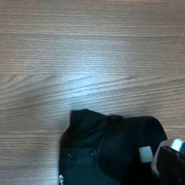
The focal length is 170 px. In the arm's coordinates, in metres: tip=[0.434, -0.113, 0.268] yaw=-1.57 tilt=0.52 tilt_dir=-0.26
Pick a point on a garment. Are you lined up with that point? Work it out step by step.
Garment: at (112, 149)
Going straight down, the gripper lands at: (59, 114)
Gap right in the picture ~ 0.102 m
Gap up in the picture ~ -0.066 m
Picture right, in the arm's axes = (cos(yaw), sin(yaw)) = (cos(-1.57), sin(-1.57)) = (0.001, -1.000)
Picture up, in the arm's axes = (-sin(yaw), cos(yaw)) = (1.000, 0.001)
Move = gap right * picture right + gap up * picture up = 0.102 * (0.001, -1.000) + (-0.066) * (1.000, 0.001) = (-0.066, -0.102) m
New position = tip + move = (0.434, -0.113) + (-0.066, -0.102) = (0.368, -0.215) m
Distance to move = sqrt((-0.066)**2 + (-0.102)**2) = 0.121 m
Lined up (within 0.02 m)? 0.121 >= 0.02, so no
